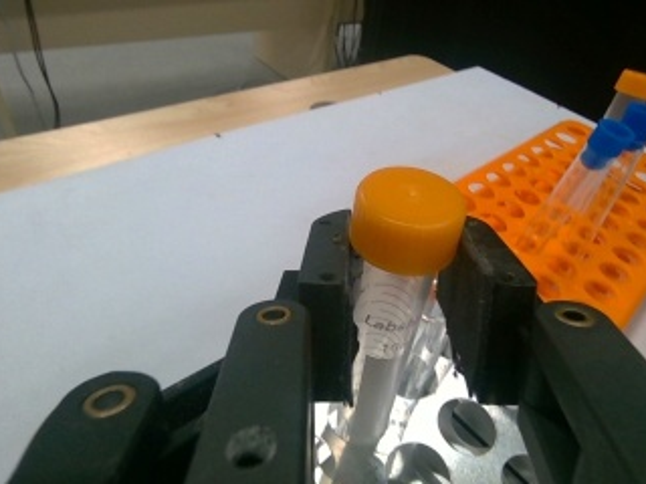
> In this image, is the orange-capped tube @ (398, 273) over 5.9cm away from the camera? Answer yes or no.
yes
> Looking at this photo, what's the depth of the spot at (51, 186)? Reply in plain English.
I'd say 31.1cm.
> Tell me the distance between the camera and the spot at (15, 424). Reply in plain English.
19.2cm.
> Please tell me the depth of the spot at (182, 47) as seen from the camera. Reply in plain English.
Estimated at 220.1cm.
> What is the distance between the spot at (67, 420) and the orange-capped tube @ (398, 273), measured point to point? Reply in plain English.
Somewhere around 5.8cm.
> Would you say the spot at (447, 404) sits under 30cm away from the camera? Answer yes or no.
yes
